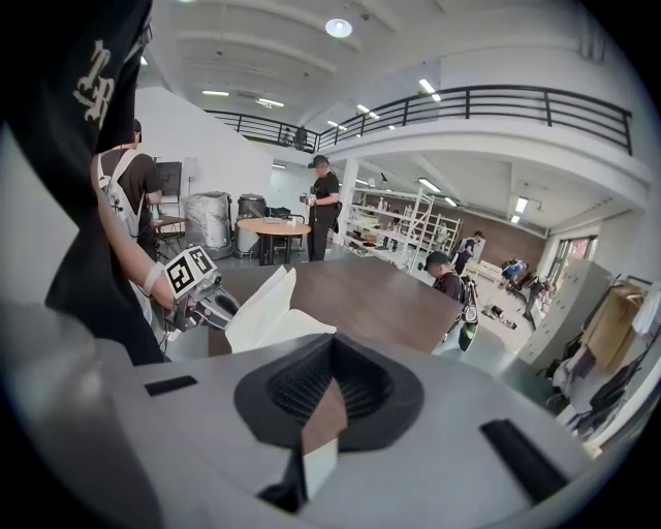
<question>Looking at this photo, what's the depth of the spot at pixel [343, 323]?</question>
<answer>0.54 metres.</answer>
<question>Say which is more distant from the camera: the spot at pixel [283, 165] or the spot at pixel [288, 255].</question>
<answer>The spot at pixel [283, 165].</answer>
<question>Which one is less deep in the scene, the spot at pixel [347, 247] or the spot at pixel [242, 284]?</question>
<answer>The spot at pixel [242, 284].</answer>
